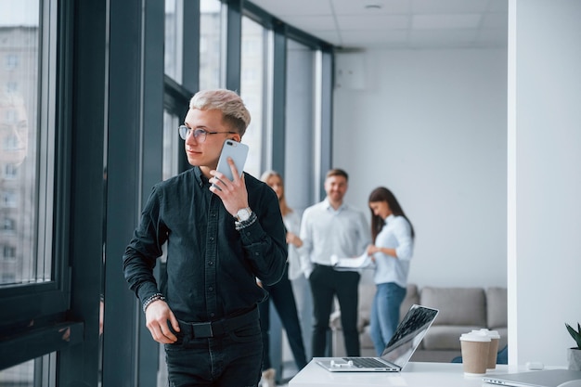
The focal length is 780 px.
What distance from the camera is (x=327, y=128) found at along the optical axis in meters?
7.72

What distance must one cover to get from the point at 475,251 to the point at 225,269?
6.05 metres

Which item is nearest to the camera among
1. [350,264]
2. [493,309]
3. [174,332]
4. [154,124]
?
[174,332]

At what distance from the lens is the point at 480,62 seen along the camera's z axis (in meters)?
7.83

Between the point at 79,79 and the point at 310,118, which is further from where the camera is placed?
the point at 310,118

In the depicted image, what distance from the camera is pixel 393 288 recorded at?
5.57 metres

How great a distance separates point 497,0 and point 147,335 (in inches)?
162

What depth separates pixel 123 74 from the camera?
307 centimetres

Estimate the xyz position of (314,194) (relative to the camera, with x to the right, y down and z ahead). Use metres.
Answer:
(0.23, 0.01, 7.63)

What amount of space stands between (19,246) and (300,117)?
508cm

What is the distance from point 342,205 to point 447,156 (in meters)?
2.11

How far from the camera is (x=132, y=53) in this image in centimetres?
311

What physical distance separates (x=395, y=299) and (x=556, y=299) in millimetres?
2781

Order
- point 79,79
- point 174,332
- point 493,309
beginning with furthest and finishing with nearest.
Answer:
point 493,309
point 79,79
point 174,332

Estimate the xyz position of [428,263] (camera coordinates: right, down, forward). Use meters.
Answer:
(1.37, 0.69, 7.78)

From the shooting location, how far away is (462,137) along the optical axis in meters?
7.83

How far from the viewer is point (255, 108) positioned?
21.2ft

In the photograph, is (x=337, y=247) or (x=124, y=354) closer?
(x=124, y=354)

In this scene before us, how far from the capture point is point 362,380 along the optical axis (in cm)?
204

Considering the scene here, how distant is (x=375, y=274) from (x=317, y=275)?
489 mm

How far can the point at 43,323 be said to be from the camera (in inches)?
102

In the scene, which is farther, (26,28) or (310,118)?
(310,118)

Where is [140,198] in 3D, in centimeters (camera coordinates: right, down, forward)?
(-64, 2, 335)
